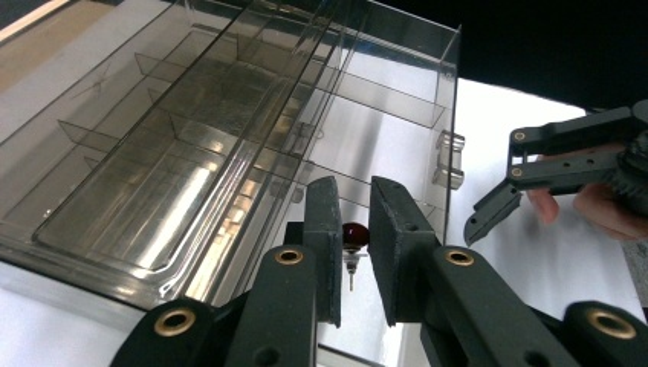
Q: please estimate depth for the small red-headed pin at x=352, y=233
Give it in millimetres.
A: 104 mm
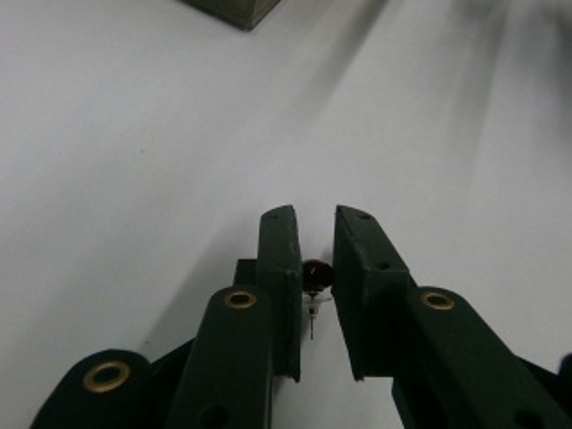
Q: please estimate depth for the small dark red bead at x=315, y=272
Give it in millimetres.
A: 102 mm
